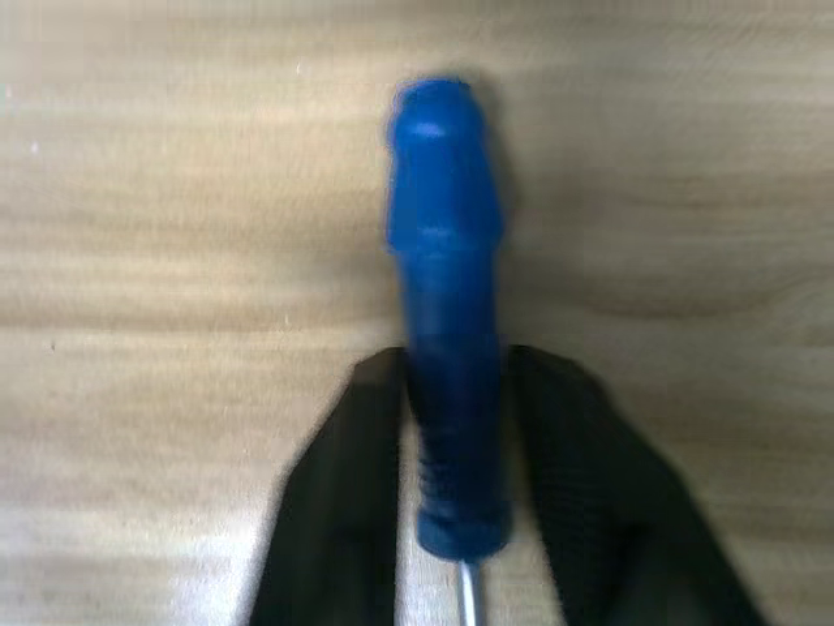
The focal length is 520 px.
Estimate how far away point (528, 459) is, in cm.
8.7
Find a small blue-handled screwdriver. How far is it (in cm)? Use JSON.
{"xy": [446, 288], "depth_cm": 8.9}
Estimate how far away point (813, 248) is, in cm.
9.9
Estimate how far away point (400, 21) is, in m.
0.101
